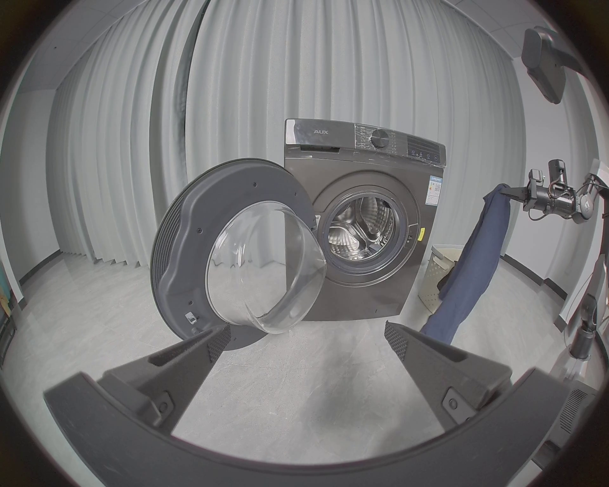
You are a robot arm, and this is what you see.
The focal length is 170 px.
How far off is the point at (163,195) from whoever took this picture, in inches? The distance from the camera to the point at (163,195) is 34.5 in.
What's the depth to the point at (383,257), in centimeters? The estimated depth of the point at (383,257) from the camera is 63.6 cm.
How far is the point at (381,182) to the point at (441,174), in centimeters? The Euclidean distance from the point at (381,182) to the point at (441,174) measures 25.8 cm.
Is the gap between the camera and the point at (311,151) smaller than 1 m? Yes.
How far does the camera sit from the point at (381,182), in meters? In this image, the depth of the point at (381,182) is roughly 0.510 m.
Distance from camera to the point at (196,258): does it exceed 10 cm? Yes.
